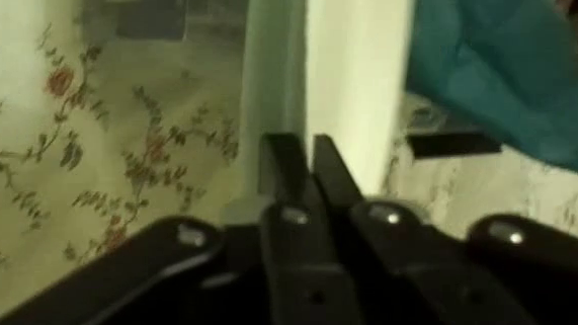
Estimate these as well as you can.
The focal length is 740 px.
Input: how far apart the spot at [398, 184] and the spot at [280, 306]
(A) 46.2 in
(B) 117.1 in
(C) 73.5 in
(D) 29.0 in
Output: (D) 29.0 in
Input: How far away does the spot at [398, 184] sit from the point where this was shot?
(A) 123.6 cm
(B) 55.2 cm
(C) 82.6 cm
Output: (C) 82.6 cm
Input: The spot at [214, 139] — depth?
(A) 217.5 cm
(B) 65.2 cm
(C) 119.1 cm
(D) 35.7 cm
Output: (B) 65.2 cm
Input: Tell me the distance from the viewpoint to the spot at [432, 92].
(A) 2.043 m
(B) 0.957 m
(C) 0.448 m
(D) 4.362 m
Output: (C) 0.448 m
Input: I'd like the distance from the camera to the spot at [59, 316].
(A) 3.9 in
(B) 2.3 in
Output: (A) 3.9 in
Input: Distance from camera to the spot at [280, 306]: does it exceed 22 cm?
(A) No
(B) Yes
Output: (A) No
